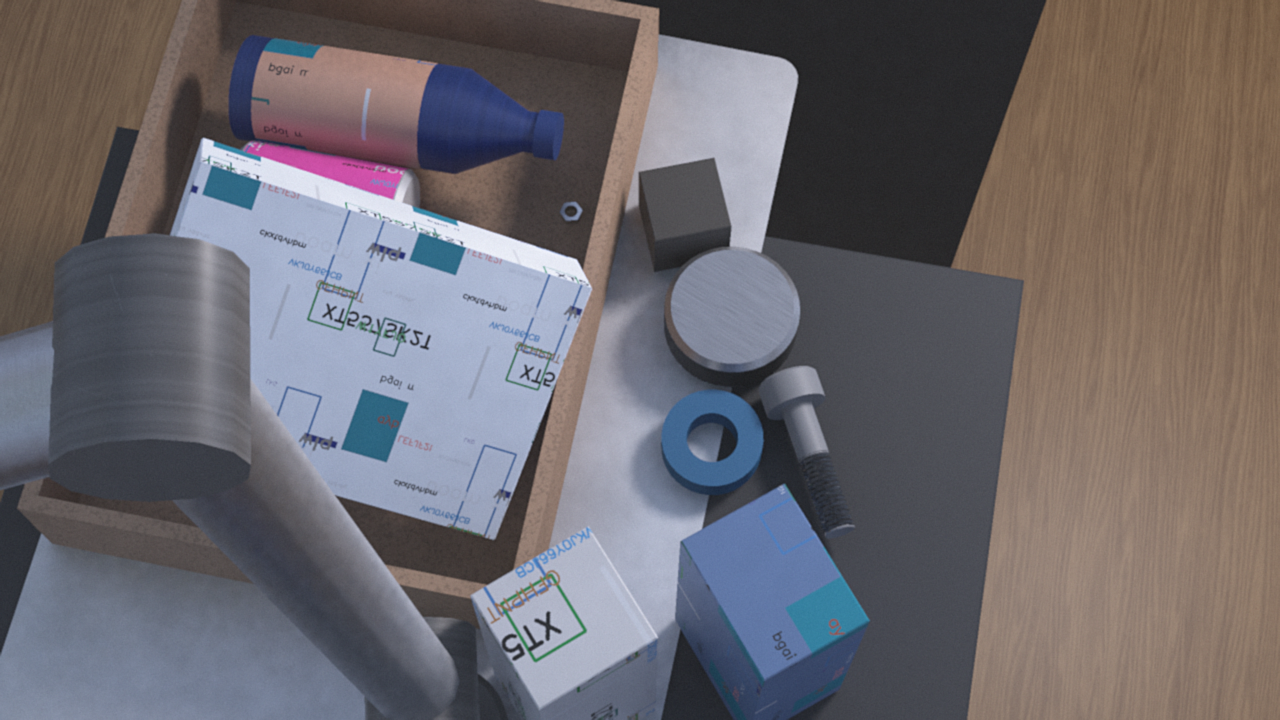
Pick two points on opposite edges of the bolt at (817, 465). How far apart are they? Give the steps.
Physical size ≈ 10.8 cm
Edges: (783, 370), (842, 535)
Apparent size = √((842 − 783)² + (535 − 370)²) = 175 px
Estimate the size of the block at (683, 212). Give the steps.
Physical size ≈ 5.9 cm
Edges: (673, 165), (694, 256)
Apparent size = √((694 − 673)² + (256 − 165)²) = 93 px
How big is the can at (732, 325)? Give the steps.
Physical size ≈ 8.8 cm
Edges: (732, 247), (732, 386)
Apparent size = 386 − 247 = 139 px
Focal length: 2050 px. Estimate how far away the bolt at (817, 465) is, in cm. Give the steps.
Distance = focal length × physical size ÷ apparent size = 2050 × 10.8 ÷ 175 = 126.5 cm
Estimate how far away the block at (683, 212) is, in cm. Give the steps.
Distance = focal length × physical size ÷ apparent size = 2050 × 5.9 ÷ 93 = 130.1 cm
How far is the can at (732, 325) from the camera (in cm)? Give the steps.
Distance = focal length × physical size ÷ apparent size = 2050 × 8.8 ÷ 139 = 129.8 cm
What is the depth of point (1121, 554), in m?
2.206
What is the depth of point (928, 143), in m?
1.839
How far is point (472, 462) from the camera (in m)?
1.171
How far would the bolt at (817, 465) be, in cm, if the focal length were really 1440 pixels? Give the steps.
Distance = focal length × physical size ÷ apparent size = 1440 × 10.8 ÷ 175 = 88.9 cm
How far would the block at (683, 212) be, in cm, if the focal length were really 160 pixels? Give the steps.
Distance = focal length × physical size ÷ apparent size = 160 × 5.9 ÷ 93 = 10.2 cm
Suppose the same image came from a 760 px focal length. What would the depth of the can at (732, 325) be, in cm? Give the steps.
Distance = focal length × physical size ÷ apparent size = 760 × 8.8 ÷ 139 = 48.1 cm
